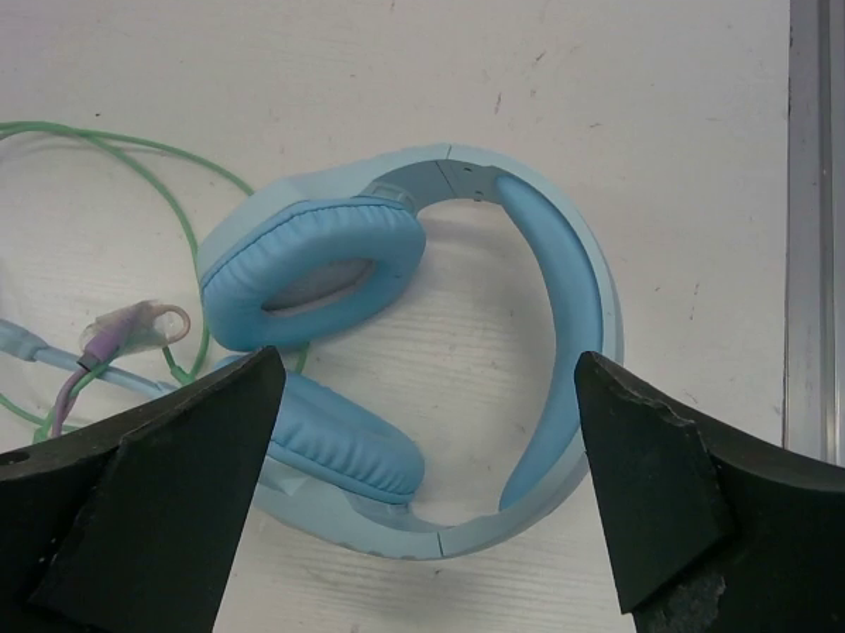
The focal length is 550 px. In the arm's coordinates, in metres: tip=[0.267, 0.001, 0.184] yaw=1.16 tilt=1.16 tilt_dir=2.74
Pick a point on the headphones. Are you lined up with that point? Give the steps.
Headphones: at (320, 248)
Where the gripper would land if lowered vertically: (441, 414)
Gap right in the picture ≈ -0.052 m
Gap up in the picture ≈ 0.065 m
Picture right, in the arm's axes = (cos(yaw), sin(yaw)) = (cos(1.16), sin(1.16)) = (0.399, 0.917)
Picture up, in the arm's axes = (-sin(yaw), cos(yaw)) = (-0.917, 0.399)
Move = gap right × picture right + gap up × picture up = -0.052 × (0.399, 0.917) + 0.065 × (-0.917, 0.399) = (-0.080, -0.022) m
Target = tip + move = (0.267, 0.001) + (-0.080, -0.022) = (0.187, -0.021) m
Distance to move = √((-0.080)² + (-0.022)²) = 0.083 m
Lined up (within 0.02 m)? 0.083 ≥ 0.02, so no
